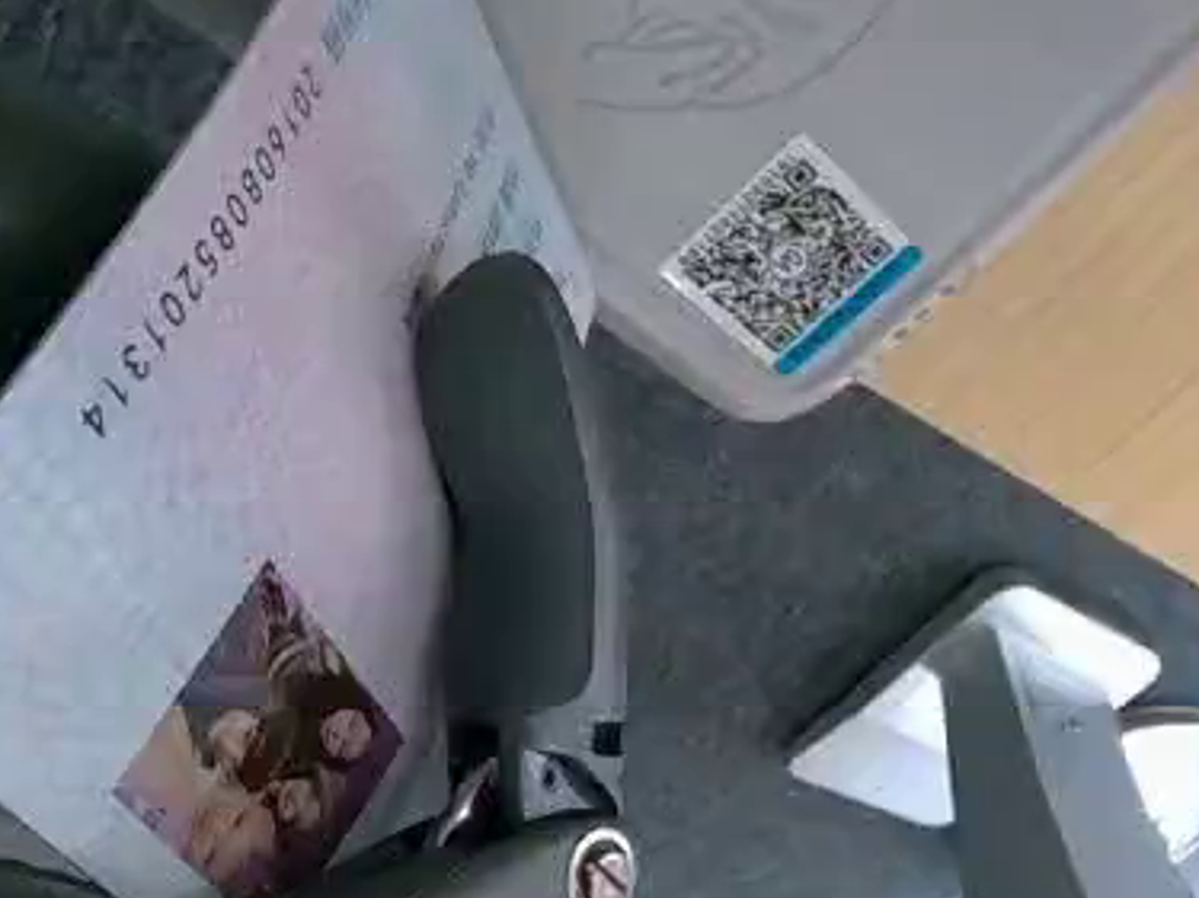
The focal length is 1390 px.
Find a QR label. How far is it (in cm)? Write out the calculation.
Pixel: (794, 260)
Endpoints: (726, 330), (861, 194)
Apparent size = sqrt((861 - 726)^2 + (330 - 194)^2) = 192 px
Real size: about 2.2 cm
Depth = focal length * real size / apparent size = 1390 * 2.2 / 192 = 15.9 cm
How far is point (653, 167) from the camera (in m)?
0.15
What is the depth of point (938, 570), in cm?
136.7
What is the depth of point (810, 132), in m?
0.15
